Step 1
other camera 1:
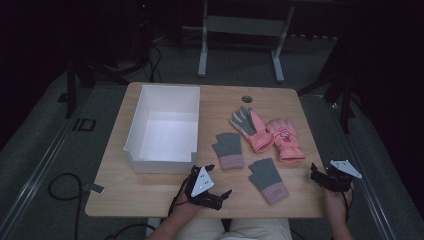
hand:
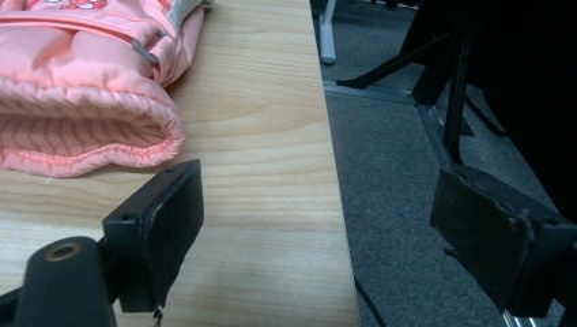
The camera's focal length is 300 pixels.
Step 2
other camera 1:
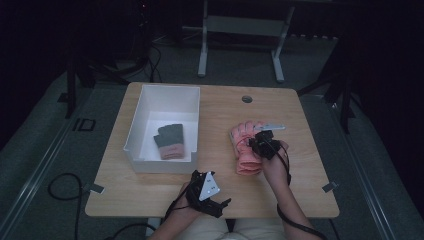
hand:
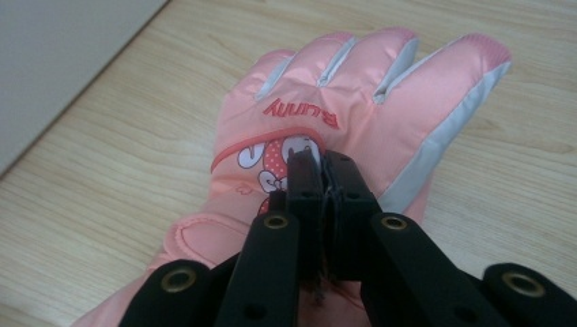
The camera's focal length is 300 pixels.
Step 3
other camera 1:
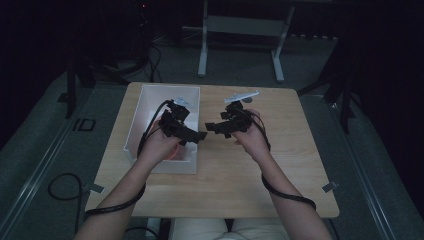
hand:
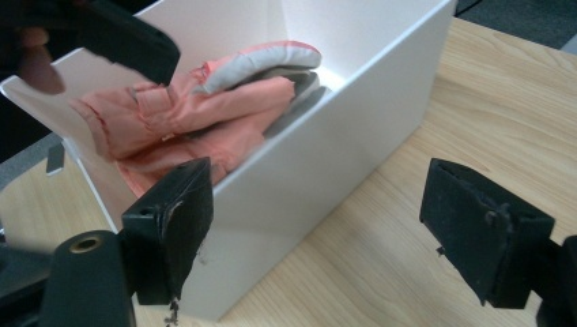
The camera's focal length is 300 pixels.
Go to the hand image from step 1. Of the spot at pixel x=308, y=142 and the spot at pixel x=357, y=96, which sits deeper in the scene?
The spot at pixel x=357, y=96
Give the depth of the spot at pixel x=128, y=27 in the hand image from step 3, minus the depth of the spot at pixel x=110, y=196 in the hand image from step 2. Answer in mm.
-52 mm
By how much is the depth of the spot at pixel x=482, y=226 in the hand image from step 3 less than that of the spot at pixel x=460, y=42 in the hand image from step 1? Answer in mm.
1002 mm
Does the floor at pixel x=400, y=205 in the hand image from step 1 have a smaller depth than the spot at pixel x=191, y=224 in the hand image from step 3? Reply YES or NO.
NO
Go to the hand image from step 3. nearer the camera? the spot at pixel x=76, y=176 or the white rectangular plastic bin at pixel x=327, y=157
The white rectangular plastic bin at pixel x=327, y=157
